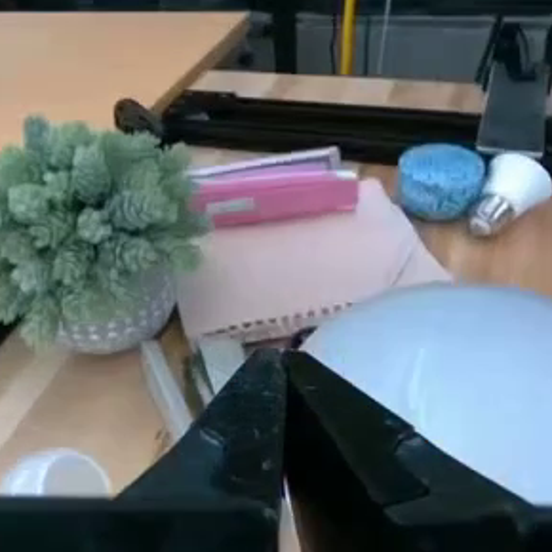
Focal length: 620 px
In reality, the bulb at (518, 187) is 0.04 m wide.
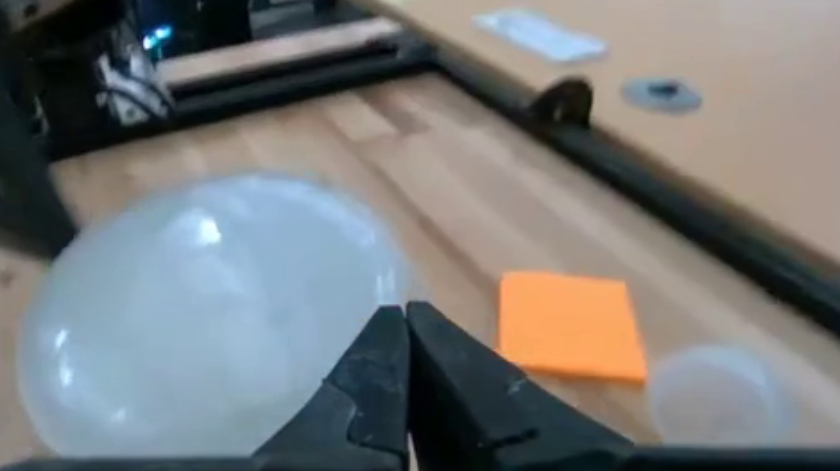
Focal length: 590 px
In reality, the orange note at (568, 326) is 0.08 m wide.
